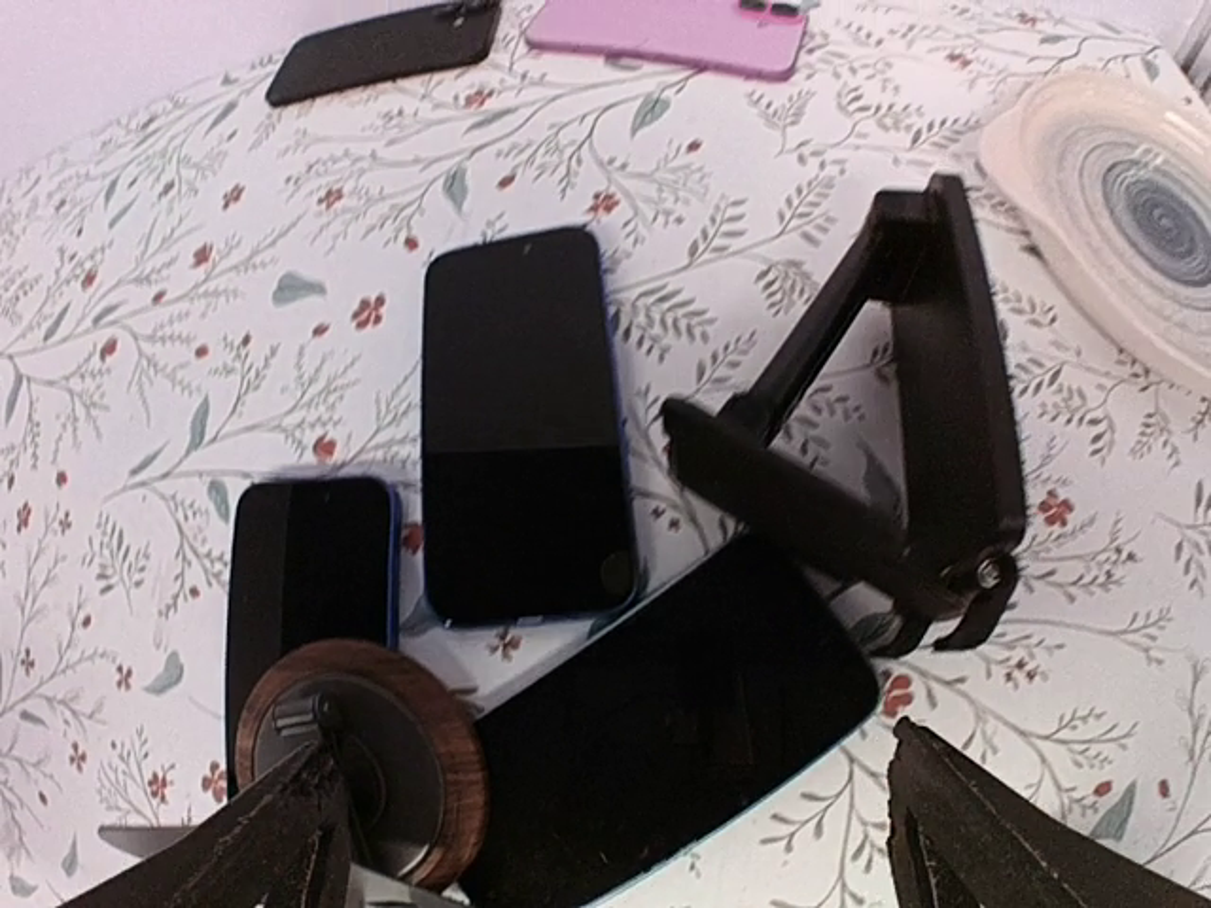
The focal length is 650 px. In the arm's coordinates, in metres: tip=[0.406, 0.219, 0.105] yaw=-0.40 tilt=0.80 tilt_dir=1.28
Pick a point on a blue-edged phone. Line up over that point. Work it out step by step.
Blue-edged phone: at (316, 540)
Where the gripper would land: (653, 732)
Offset right in the image ≈ -0.115 m
Offset up in the image ≈ 0.062 m
Image right, in the arm's axes = (cos(yaw), sin(yaw)) = (cos(-0.40), sin(-0.40)) = (0.921, -0.389)
Image up, in the arm's axes = (-sin(yaw), cos(yaw)) = (0.389, 0.921)
Move = offset right × image right + offset up × image up = -0.115 × (0.921, -0.389) + 0.062 × (0.389, 0.921) = (-0.082, 0.102) m
Goal = tip + move = (0.406, 0.219) + (-0.082, 0.102) = (0.324, 0.321) m
Distance to move = √((-0.082)² + 0.102²) = 0.131 m
Already lined up (within 0.02 m)? 0.131 ≥ 0.02, so no
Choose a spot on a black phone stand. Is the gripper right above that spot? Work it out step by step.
Black phone stand: at (948, 426)
Where the gripper would land: (653, 732)
Offset right in the image ≈ 0.088 m
Offset up in the image ≈ 0.076 m
Image right, in the arm's axes = (cos(yaw), sin(yaw)) = (cos(-0.40), sin(-0.40)) = (0.921, -0.389)
Image up, in the arm's axes = (-sin(yaw), cos(yaw)) = (0.389, 0.921)
Move = offset right × image right + offset up × image up = 0.088 × (0.921, -0.389) + 0.076 × (0.389, 0.921) = (0.111, 0.036) m
Goal = tip + move = (0.406, 0.219) + (0.111, 0.036) = (0.517, 0.255) m
Distance to move = √(0.111² + 0.036²) = 0.117 m
Lined up (within 0.02 m)? 0.117 ≥ 0.02, so no
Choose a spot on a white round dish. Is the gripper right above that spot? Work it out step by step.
White round dish: at (1104, 165)
Where the gripper would land: (653, 732)
Offset right in the image ≈ 0.233 m
Offset up in the image ≈ 0.218 m
Image right, in the arm's axes = (cos(yaw), sin(yaw)) = (cos(-0.40), sin(-0.40)) = (0.921, -0.389)
Image up, in the arm's axes = (-sin(yaw), cos(yaw)) = (0.389, 0.921)
Move = offset right × image right + offset up × image up = 0.233 × (0.921, -0.389) + 0.218 × (0.389, 0.921) = (0.299, 0.110) m
Goal = tip + move = (0.406, 0.219) + (0.299, 0.110) = (0.705, 0.329) m
Distance to move = √(0.299² + 0.110²) = 0.319 m
Lined up (within 0.02 m)? 0.319 ≥ 0.02, so no
